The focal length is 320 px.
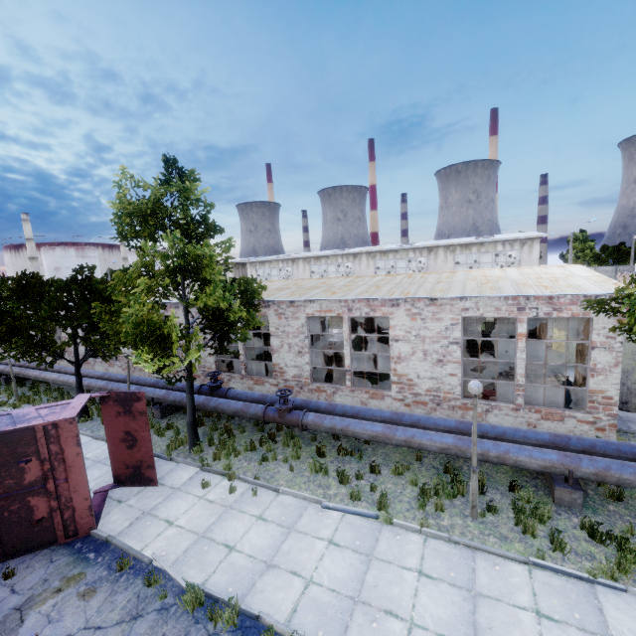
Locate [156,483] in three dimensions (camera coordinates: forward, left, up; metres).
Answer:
(9.53, 4.84, -4.96)

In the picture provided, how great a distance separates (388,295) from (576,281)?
256 inches

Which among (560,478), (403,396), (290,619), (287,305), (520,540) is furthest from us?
(287,305)

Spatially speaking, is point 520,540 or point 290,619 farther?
point 520,540

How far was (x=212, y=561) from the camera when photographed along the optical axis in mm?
7035

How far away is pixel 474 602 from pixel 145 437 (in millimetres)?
8843

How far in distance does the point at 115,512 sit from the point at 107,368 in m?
15.4

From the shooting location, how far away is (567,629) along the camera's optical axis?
534 cm

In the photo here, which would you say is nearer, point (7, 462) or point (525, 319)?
point (7, 462)

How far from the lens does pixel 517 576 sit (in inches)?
247

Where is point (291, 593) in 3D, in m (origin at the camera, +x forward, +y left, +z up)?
(6.19, 0.51, -5.37)

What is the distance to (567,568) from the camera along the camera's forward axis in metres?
6.23

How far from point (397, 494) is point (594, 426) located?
695 cm

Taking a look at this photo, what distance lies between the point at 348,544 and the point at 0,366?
85.1 feet

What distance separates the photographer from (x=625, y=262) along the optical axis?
58375 millimetres

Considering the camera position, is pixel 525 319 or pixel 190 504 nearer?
pixel 190 504

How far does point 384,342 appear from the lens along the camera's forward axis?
1005 inches

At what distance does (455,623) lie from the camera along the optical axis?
5535 mm

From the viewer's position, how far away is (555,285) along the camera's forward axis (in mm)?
10992

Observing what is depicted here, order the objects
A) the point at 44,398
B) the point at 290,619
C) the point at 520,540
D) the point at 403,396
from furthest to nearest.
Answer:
the point at 44,398 > the point at 403,396 > the point at 520,540 > the point at 290,619

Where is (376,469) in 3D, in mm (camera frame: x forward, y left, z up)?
(9578, -1751, -4565)

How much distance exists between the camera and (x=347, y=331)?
13383mm

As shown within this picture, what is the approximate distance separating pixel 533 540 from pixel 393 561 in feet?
10.5
